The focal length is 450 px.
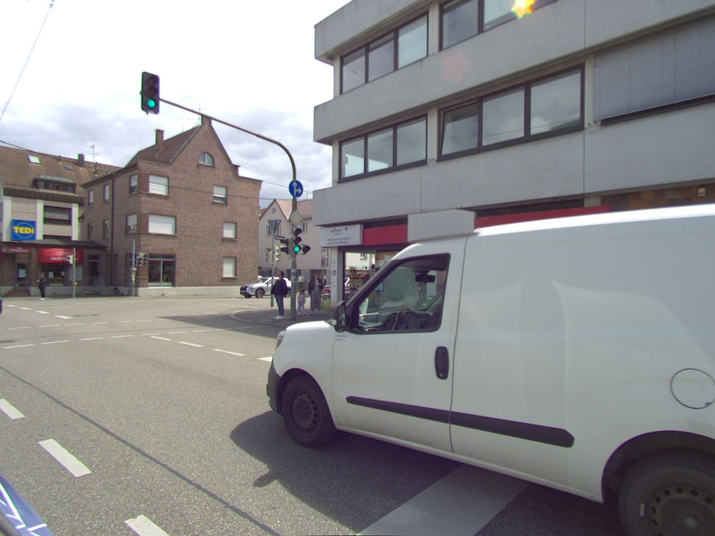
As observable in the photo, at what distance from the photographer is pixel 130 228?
34.8 m

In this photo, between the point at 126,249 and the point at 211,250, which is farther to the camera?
the point at 211,250

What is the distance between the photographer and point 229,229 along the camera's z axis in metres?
38.4

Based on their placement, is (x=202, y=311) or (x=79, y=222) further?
(x=79, y=222)

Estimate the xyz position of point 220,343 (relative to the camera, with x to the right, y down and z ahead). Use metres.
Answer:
(-3.16, 1.66, 10.12)

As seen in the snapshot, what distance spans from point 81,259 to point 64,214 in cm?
2107

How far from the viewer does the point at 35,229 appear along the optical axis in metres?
46.3

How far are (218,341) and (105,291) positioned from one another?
2939 centimetres

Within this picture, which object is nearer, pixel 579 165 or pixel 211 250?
pixel 579 165

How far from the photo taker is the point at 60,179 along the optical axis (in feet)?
161

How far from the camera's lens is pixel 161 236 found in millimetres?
33949

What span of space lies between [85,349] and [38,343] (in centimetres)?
178

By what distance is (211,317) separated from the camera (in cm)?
1740

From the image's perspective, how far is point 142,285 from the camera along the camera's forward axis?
32.9m

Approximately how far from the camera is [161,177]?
3393 cm

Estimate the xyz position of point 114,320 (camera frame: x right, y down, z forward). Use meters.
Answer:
(-8.83, 1.82, 15.96)

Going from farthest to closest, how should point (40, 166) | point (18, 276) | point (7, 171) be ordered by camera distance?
point (40, 166), point (7, 171), point (18, 276)

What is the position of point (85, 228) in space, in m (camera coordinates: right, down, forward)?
(-25.26, -3.52, 40.76)

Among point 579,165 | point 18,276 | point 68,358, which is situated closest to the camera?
point 68,358

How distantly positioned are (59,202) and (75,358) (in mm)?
49251

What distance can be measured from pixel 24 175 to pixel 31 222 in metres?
5.81

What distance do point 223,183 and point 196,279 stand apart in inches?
326

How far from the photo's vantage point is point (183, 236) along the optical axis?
35.2 metres
